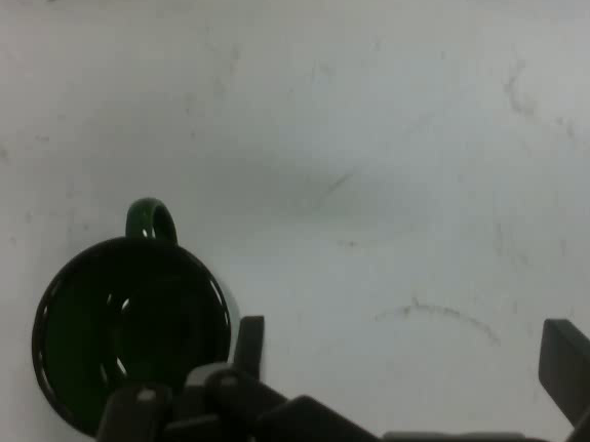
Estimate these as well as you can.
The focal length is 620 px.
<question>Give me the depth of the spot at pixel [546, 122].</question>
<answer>It's about 367 millimetres away.</answer>
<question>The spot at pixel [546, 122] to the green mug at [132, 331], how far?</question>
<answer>268 millimetres</answer>
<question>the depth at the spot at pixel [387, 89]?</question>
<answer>377 millimetres.</answer>
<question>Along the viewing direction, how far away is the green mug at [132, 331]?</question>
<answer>Maybe 351 millimetres.</answer>
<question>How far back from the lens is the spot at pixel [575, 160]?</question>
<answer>364 millimetres, roughly.</answer>
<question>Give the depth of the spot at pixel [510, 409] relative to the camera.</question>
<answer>Close to 347 millimetres.</answer>
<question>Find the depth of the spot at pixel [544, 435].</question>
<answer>Depth: 345 millimetres.</answer>
